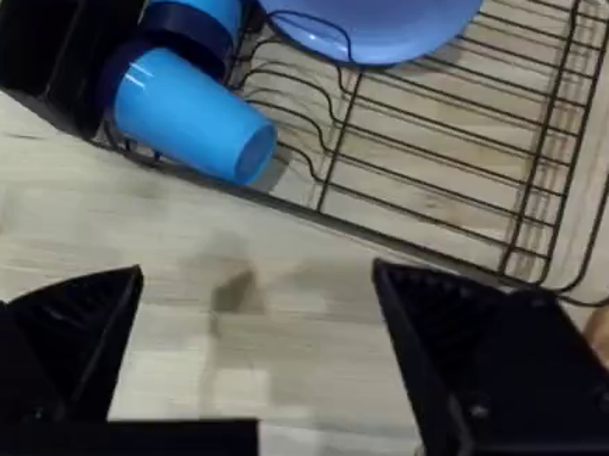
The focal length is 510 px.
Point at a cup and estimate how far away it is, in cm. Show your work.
Location: (177, 111)
Edges: (110, 74), (271, 155)
Size in the image = sqrt((271 - 110)**2 + (155 - 74)**2) = 180 px
Actual size ~ 12.8 cm
Distance = focal length * actual size / size in the image = 510 * 12.8 / 180 = 36.3 cm
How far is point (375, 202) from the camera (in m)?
0.448
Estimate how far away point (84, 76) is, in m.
0.364
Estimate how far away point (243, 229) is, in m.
0.448
